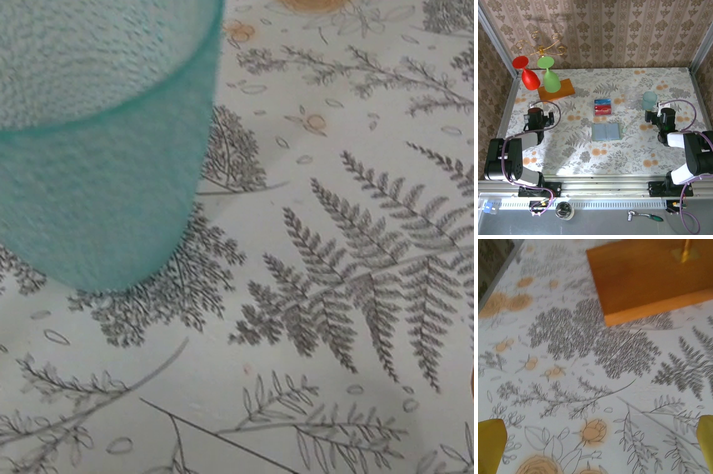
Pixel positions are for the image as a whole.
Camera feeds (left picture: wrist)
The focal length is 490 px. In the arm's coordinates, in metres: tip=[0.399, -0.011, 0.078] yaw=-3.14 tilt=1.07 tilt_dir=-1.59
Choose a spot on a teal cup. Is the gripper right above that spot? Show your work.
Teal cup: at (41, 81)
Going straight down, the gripper lands at: (222, 426)
Error right in the image ≈ -0.057 m
Error up in the image ≈ 0.089 m
Image right, in the arm's axes = (cos(yaw), sin(yaw)) = (cos(-3.14), sin(-3.14)) = (-1.000, -0.002)
Image up, in the arm's axes = (-sin(yaw), cos(yaw)) = (0.002, -1.000)
Move = error right * image right + error up * image up = -0.057 * (-1.000, -0.002) + 0.089 * (0.002, -1.000) = (0.057, -0.089) m
Goal = tip + move = (0.399, -0.011) + (0.057, -0.089) = (0.456, -0.100) m
Length of the move = sqrt(0.057^2 + (-0.089)^2) = 0.106 m
Lined up (within 0.02 m)? 0.106 >= 0.02, so no
